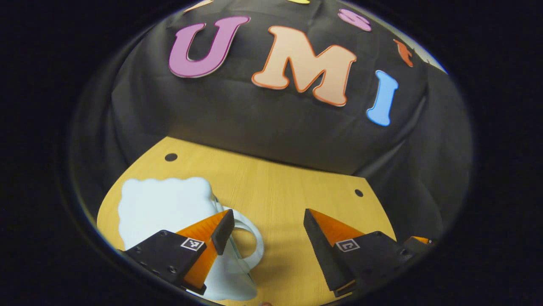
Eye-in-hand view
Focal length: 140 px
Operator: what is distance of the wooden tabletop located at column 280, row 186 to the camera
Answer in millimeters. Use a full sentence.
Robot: Along the camera's viewing axis, the wooden tabletop located at column 280, row 186 is 468 millimeters out.
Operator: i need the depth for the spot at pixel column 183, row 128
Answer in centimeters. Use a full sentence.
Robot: The spot at pixel column 183, row 128 appears at a camera distance of 48 centimeters.
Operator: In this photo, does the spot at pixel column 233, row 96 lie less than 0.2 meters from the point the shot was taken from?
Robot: No.
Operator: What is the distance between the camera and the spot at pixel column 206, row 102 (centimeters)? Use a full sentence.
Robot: The distance from the camera to the spot at pixel column 206, row 102 is 41 centimeters.
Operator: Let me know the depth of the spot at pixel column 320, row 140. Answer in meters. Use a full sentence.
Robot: The spot at pixel column 320, row 140 is at a depth of 0.51 meters.
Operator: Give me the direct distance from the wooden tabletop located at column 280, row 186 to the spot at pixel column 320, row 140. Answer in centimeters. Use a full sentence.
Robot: The 3D distance between the wooden tabletop located at column 280, row 186 and the spot at pixel column 320, row 140 comes to 26 centimeters.
